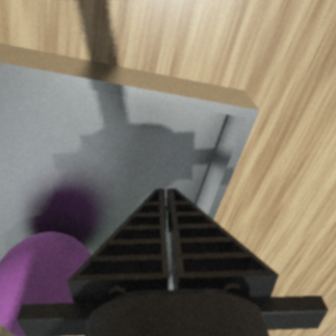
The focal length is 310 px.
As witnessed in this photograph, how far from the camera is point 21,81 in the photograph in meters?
0.164

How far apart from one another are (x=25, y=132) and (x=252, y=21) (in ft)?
0.458

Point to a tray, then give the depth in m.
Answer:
(35, 158), 0.192 m

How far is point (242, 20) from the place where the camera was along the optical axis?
0.158 metres

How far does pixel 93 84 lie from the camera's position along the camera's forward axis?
0.144m

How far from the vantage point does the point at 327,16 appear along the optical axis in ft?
0.526

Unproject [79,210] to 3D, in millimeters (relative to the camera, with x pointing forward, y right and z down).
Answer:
(219, -62, 30)

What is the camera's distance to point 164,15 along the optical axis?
0.154m

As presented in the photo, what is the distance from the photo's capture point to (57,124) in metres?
0.180

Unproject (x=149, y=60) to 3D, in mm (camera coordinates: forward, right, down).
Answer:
(166, -10, -58)

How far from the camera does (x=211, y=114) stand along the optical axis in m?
0.184

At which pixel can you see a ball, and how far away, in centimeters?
(34, 276), 18.1 centimeters

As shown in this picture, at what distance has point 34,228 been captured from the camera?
226 millimetres
